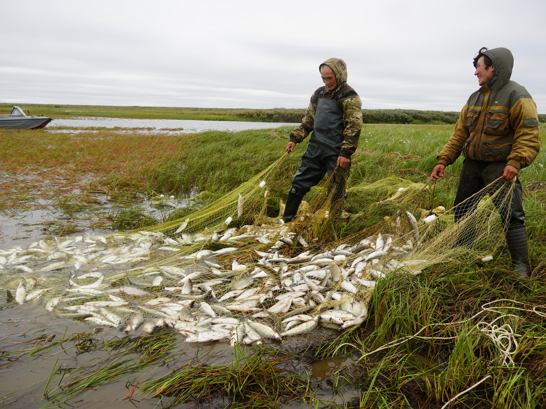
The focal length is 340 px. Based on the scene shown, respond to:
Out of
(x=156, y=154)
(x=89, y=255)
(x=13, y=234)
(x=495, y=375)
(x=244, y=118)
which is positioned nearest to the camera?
(x=495, y=375)

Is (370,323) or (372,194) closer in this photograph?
(370,323)

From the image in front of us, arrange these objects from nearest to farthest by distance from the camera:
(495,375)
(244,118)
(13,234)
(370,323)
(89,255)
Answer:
(495,375)
(370,323)
(89,255)
(13,234)
(244,118)

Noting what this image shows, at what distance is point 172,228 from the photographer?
5.21 m

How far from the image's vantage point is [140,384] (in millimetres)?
2322

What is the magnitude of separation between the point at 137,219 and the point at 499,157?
5.44 meters

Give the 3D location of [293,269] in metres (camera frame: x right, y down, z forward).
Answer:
(0.23, 0.75, 3.85)

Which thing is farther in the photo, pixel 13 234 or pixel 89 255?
pixel 13 234

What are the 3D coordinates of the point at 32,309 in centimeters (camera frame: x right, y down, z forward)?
(-230, 100, 321)

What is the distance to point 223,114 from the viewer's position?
7237 cm

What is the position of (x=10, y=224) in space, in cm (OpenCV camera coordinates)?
(-454, 34, 582)

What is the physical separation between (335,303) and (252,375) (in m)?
1.05

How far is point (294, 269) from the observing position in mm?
3863

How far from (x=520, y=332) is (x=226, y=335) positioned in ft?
7.42

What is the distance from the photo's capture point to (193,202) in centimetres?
749

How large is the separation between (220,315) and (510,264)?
288cm

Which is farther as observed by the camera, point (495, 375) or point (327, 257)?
point (327, 257)

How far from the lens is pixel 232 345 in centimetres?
274

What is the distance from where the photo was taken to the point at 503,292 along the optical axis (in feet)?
9.70

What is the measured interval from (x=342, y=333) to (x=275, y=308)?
64 cm

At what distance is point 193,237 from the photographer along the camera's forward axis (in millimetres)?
4937

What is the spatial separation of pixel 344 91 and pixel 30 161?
11206 millimetres

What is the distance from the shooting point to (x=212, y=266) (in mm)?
3949
